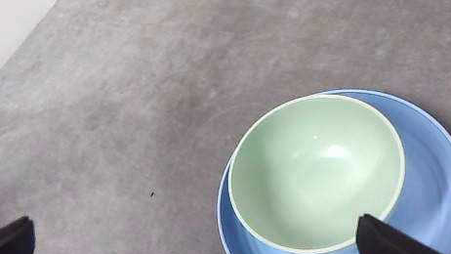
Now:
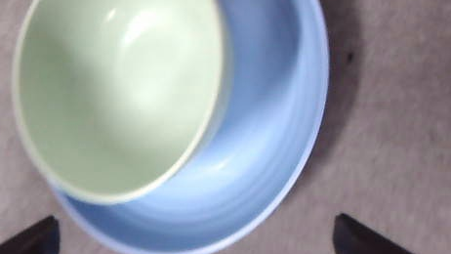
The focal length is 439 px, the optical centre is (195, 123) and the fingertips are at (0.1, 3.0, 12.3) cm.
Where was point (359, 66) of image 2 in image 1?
out of view
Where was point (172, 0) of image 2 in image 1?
[357, 143]
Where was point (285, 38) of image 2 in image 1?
[433, 192]
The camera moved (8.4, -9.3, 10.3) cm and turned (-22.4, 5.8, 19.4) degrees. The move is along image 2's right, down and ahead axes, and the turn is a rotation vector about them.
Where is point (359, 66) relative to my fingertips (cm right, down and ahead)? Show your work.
Match in image 1: out of view, so can't triangulate
Depth ≈ 22.6 cm
Right of the camera = (x − centre x) × depth ÷ focal length = (359 − 195) × 22.6 ÷ 439 = 8.4 cm
Down from the camera = (y − centre y) × depth ÷ focal length = (66 − 123) × 22.6 ÷ 439 = -2.9 cm
From the fingertips = (right, down, depth) − fingertips = (8.4, -2.9, 22.6) − (0.1, 3.0, 12.3) = (8.3, -5.9, 10.3) cm
Between the fingers? no
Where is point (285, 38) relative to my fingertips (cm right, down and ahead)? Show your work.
Match in image 1: (433, 192)
Lens distortion: small
Corrected for the turn = (433, 192) rotated by (22.4, -5.8, -19.4) degrees = (369, -55)
Parallax in y = -55 − 38 = -93 px
Pixels from centre = -55 − 123 = -178 px
Depth = (focal length × move down − pixels from centre × move ahead) ÷ parallax = (439 × (-9.3) − (-178) × 10.3) ÷ (-93) = (-4082.7 − (-1833.4)) ÷ (-93) = -2249.3 ÷ (-93) = 24.2 cm
Right of the camera = (x − centre x) × depth ÷ focal length = (285 − 195) × 24.2 ÷ 439 = 5.0 cm
Down from the camera = (y − centre y) × depth ÷ focal length = (38 − 123) × 24.2 ÷ 439 = -4.7 cm
From the fingertips = (right, down, depth) − fingertips = (5.0, -4.7, 24.2) − (0.1, 3.0, 12.3) = (4.9, -7.7, 11.9) cm
Between the fingers? no
